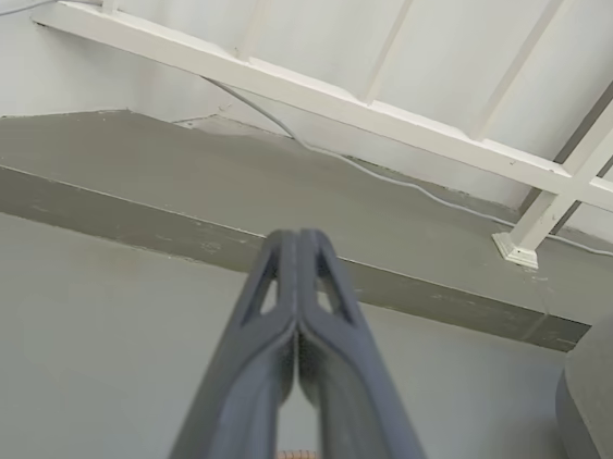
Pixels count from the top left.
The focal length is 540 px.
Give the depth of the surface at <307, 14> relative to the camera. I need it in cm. 91.9
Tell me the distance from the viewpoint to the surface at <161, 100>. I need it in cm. 90.1
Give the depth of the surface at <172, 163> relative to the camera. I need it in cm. 79.5
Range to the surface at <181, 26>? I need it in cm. 83.9
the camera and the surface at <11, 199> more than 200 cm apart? no
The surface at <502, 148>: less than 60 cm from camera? no
